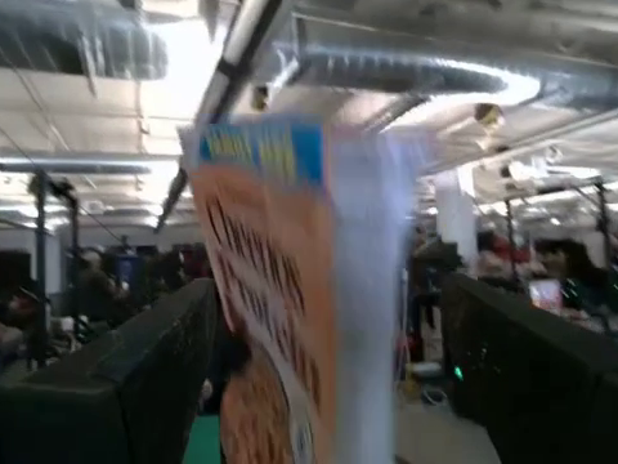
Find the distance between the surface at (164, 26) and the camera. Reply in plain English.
Maybe 7.5 feet.
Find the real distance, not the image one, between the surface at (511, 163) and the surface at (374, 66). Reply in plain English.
Somewhere around 9.4 feet.
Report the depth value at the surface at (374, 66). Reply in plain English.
That's 10.3 feet.
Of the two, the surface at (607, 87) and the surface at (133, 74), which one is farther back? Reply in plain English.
The surface at (607, 87) is the more distant one.
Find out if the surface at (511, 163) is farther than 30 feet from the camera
Nope.
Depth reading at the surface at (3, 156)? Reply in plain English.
I'd say 13.8 feet.
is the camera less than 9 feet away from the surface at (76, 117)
Nope.
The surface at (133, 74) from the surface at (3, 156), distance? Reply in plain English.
It comes to 8.9 feet.
